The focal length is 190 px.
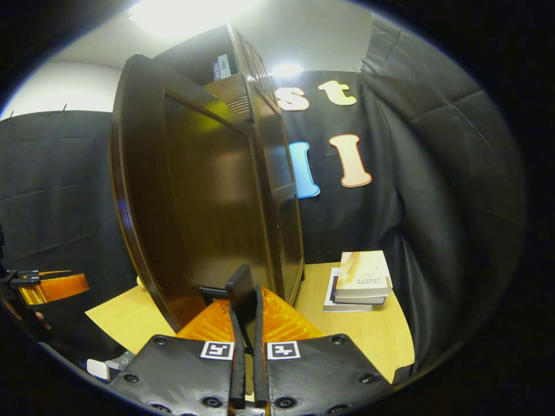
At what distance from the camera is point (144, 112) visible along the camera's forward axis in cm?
7.9

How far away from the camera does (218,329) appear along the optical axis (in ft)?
0.246

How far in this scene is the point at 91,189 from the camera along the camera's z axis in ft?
2.399

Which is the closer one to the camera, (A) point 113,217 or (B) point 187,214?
(B) point 187,214

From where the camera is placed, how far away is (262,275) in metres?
0.293

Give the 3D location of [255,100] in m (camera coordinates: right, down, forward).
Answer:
(-0.036, -0.256, 0.326)

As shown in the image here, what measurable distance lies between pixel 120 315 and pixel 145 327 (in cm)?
16.3

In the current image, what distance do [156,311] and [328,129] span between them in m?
1.254

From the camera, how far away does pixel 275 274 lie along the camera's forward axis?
0.370 m

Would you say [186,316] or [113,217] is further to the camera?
[113,217]

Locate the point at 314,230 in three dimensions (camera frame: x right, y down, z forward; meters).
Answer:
(0.188, 0.129, 0.921)

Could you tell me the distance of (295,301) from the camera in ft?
1.999

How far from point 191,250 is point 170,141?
9.2cm

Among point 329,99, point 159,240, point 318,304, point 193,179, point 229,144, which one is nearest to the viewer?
point 159,240

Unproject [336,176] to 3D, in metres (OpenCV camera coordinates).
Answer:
(0.298, -0.178, 0.889)

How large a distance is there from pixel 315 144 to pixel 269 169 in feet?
2.183

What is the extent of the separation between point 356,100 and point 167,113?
1129 millimetres

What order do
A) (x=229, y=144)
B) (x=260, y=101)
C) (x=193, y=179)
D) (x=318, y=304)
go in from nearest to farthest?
(x=193, y=179)
(x=229, y=144)
(x=260, y=101)
(x=318, y=304)

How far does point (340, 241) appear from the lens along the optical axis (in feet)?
2.961

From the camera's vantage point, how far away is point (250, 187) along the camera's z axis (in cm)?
27.7

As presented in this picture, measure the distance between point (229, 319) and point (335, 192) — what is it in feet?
2.892

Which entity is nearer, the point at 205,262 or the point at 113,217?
the point at 205,262

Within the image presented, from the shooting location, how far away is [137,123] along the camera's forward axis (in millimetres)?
76
